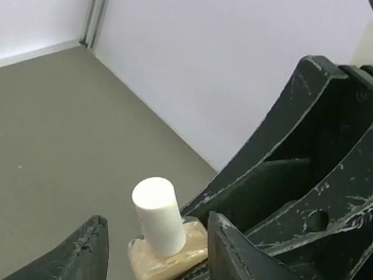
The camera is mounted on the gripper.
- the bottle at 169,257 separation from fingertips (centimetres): 2.7
